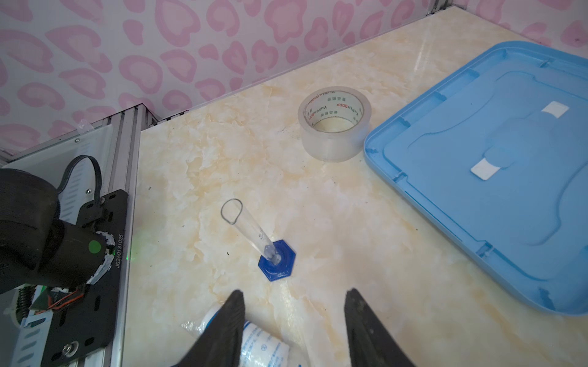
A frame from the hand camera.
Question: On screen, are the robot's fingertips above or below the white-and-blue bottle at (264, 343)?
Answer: above

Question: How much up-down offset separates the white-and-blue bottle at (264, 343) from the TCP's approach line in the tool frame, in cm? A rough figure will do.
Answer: down: 11

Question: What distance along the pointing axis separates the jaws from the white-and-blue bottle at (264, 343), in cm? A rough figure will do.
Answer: 4

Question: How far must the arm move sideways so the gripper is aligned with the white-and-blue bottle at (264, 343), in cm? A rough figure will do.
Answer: left: 2

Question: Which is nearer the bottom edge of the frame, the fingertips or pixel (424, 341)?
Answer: pixel (424, 341)

